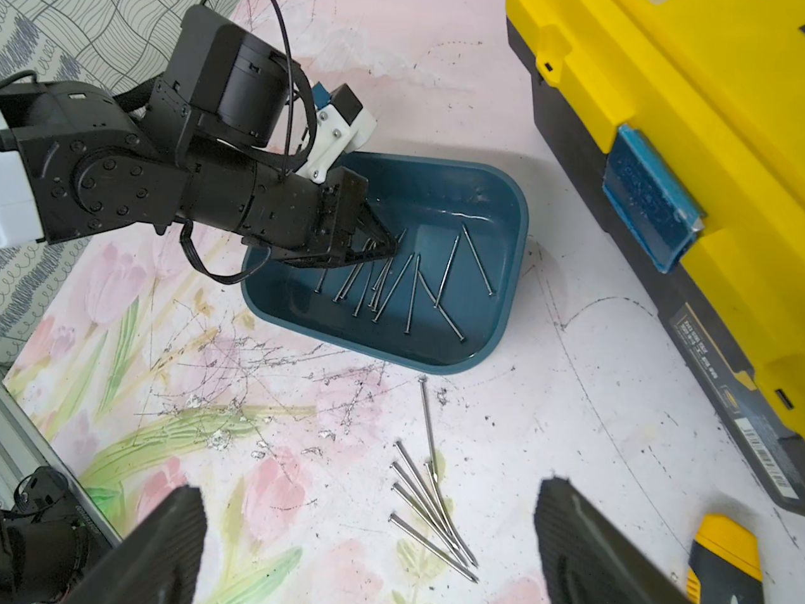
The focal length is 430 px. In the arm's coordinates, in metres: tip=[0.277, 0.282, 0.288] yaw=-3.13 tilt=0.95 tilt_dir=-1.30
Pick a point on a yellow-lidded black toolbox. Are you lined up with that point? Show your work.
Yellow-lidded black toolbox: at (750, 155)
Going straight down, the gripper lands at: (484, 488)
Offset right in the image: about 0.136 m
Offset up in the image: about 0.119 m
Image right, in the arm's axes = (cos(yaw), sin(yaw)) = (cos(-3.13), sin(-3.13)) = (-1.000, -0.012)
Image up, in the arm's axes = (-sin(yaw), cos(yaw)) = (0.012, -1.000)
Move = offset right * image right + offset up * image up = 0.136 * (-1.000, -0.012) + 0.119 * (0.012, -1.000) = (-0.135, -0.121) m
Target = tip + move = (0.277, 0.282) + (-0.135, -0.121) = (0.142, 0.161) m
Distance to move = sqrt((-0.135)^2 + (-0.121)^2) = 0.181 m
Lined up (within 0.02 m)? 0.181 >= 0.02, so no
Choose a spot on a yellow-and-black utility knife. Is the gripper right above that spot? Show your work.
Yellow-and-black utility knife: at (724, 582)
Going straight down, the gripper lands at: (484, 488)
Offset right in the image: about 0.135 m
Offset up in the image: about -0.044 m
Image right, in the arm's axes = (cos(yaw), sin(yaw)) = (cos(-3.13), sin(-3.13)) = (-1.000, -0.012)
Image up, in the arm's axes = (-sin(yaw), cos(yaw)) = (0.012, -1.000)
Move = offset right * image right + offset up * image up = 0.135 * (-1.000, -0.012) + (-0.044) * (0.012, -1.000) = (-0.136, 0.042) m
Target = tip + move = (0.277, 0.282) + (-0.136, 0.042) = (0.141, 0.324) m
Distance to move = sqrt((-0.136)^2 + 0.042^2) = 0.142 m
Lined up (within 0.02 m)? 0.142 >= 0.02, so no
